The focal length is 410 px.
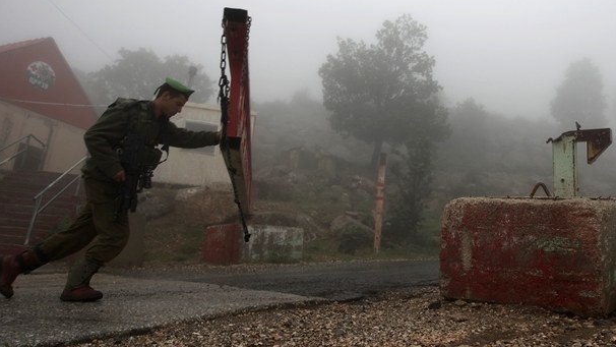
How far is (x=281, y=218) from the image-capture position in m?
13.4

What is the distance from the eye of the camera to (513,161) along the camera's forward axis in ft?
121

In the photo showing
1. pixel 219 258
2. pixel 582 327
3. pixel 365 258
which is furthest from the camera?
pixel 365 258

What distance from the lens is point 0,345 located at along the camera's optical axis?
6.37 feet

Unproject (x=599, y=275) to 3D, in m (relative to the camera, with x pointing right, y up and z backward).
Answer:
(2.04, -0.71, -2.87)

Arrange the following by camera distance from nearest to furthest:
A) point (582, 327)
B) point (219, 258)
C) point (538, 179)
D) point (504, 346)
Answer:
1. point (504, 346)
2. point (582, 327)
3. point (219, 258)
4. point (538, 179)

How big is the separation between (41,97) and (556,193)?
1842cm

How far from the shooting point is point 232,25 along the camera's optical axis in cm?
296

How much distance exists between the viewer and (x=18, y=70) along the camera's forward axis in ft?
50.8

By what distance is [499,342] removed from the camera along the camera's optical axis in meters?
2.38

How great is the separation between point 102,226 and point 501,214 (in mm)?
3071

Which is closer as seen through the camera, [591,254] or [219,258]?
[591,254]

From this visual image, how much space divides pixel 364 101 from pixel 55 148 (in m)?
20.3

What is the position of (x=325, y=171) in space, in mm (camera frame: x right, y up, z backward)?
(1138, 133, -26265)

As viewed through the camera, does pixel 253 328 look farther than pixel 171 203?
No

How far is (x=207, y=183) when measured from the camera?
1574 cm

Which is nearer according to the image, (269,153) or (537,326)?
(537,326)

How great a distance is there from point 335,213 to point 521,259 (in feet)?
45.8

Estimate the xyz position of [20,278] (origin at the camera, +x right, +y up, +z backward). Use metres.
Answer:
(-3.55, -1.29, -5.08)

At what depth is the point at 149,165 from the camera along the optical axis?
3.26 metres

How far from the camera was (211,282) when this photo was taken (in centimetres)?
529

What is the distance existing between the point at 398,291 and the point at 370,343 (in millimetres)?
2525

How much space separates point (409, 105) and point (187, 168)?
18.7 m
